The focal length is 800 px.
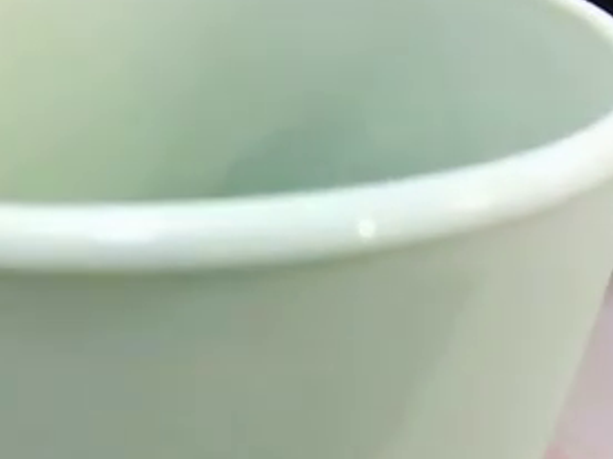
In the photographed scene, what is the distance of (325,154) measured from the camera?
0.369 ft

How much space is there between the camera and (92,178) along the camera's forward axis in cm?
11.0

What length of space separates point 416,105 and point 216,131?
2.9 cm

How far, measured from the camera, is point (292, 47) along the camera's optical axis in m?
0.109

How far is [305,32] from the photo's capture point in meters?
0.108

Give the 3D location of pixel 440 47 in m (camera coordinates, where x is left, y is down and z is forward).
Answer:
(-0.017, -0.023, 0.099)

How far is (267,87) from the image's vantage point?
11.2cm

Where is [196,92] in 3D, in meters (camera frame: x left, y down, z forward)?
(0.015, -0.020, 0.112)

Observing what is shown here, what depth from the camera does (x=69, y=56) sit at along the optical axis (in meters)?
0.103

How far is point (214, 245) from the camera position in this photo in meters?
0.043

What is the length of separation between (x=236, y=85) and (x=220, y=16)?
0.033 ft

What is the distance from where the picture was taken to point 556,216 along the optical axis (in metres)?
0.050

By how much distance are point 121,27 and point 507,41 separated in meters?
0.051

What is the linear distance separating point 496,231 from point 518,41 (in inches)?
1.86

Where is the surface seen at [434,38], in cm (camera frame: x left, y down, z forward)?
(-1.6, -2.4, 9.9)

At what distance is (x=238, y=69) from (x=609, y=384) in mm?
1830

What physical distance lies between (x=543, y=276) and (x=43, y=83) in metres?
0.074

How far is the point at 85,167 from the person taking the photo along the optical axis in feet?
0.359
